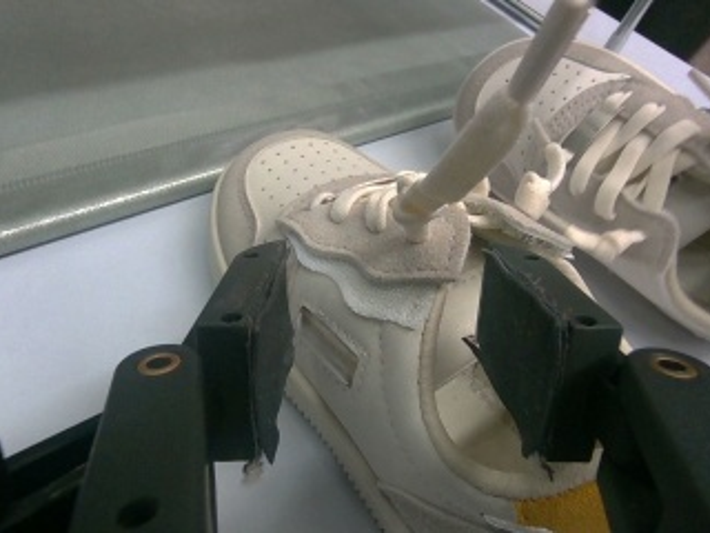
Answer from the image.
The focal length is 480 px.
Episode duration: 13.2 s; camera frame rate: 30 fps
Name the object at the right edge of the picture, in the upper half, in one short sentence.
It is a pale shoe with thick laces.
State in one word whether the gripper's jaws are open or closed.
Open.
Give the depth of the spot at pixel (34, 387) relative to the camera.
The depth is 132 mm.
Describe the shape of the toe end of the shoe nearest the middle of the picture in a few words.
Broad and rounded.
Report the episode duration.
13.2 s
